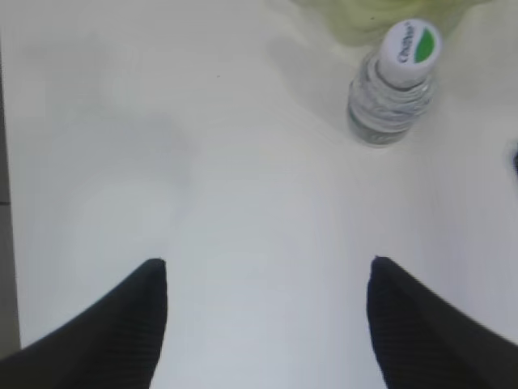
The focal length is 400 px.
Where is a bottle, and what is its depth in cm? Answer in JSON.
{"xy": [392, 88], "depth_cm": 25.6}
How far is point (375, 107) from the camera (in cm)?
28.3
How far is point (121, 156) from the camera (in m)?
0.448
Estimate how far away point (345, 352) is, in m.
0.386
